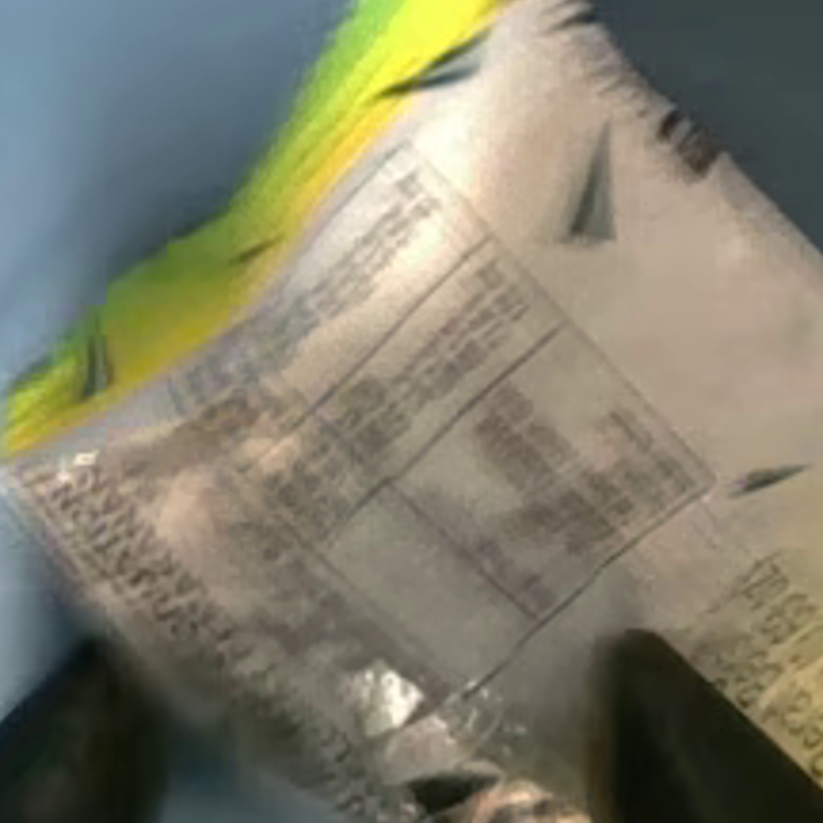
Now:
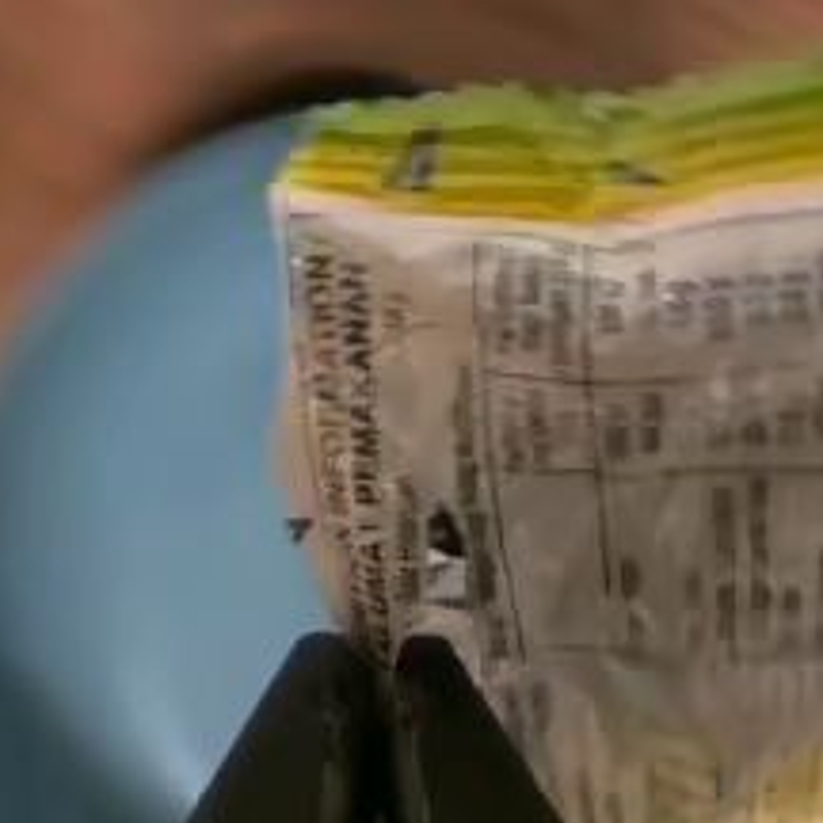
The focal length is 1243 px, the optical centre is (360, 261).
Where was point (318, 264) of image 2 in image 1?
moved
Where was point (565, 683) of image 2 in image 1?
moved
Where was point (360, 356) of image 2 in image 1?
moved
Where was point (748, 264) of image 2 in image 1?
moved
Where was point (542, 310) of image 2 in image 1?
moved
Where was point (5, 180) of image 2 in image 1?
out of view
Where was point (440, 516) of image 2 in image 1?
moved
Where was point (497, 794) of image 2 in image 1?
on the gripper
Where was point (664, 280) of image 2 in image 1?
moved
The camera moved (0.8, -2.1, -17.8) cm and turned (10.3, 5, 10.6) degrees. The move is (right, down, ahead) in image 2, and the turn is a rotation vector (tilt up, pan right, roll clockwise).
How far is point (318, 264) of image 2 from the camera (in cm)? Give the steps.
In image 1: it moved, so can't triangulate
Depth ≈ 10.0 cm
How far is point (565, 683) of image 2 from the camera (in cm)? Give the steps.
In image 1: it moved, so can't triangulate
Depth ≈ 10.2 cm
